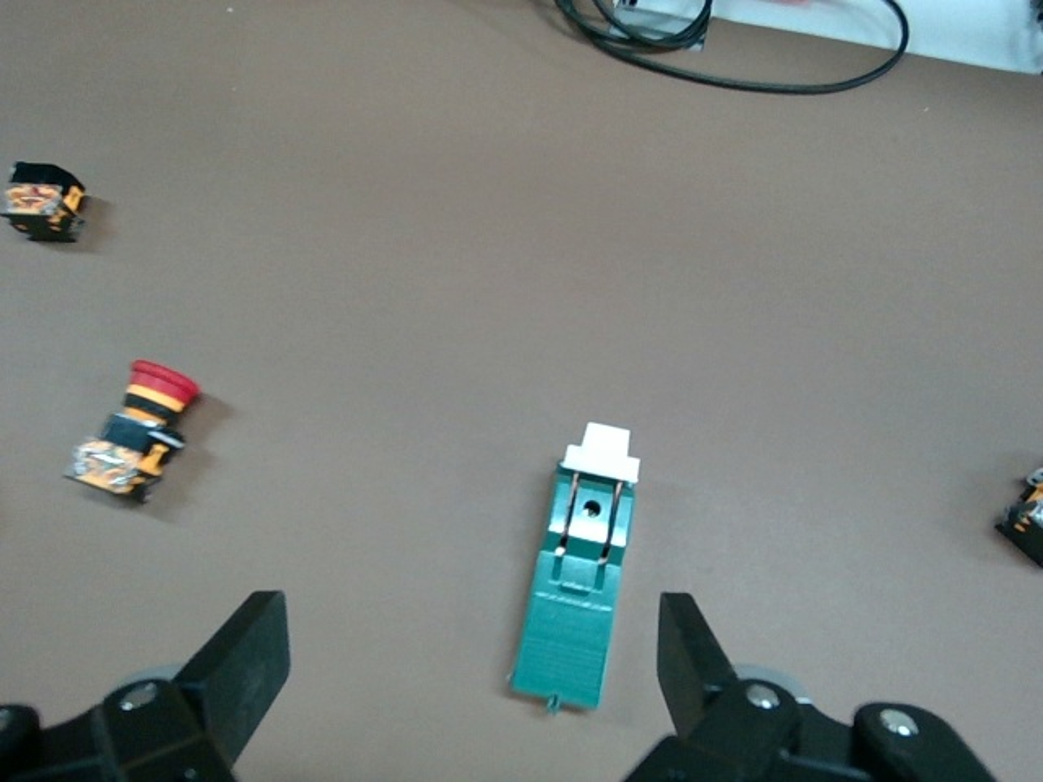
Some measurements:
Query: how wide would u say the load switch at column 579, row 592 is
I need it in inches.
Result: roughly 1.7 in
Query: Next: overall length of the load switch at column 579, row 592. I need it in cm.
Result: roughly 14.1 cm
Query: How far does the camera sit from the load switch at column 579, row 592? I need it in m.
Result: roughly 0.314 m
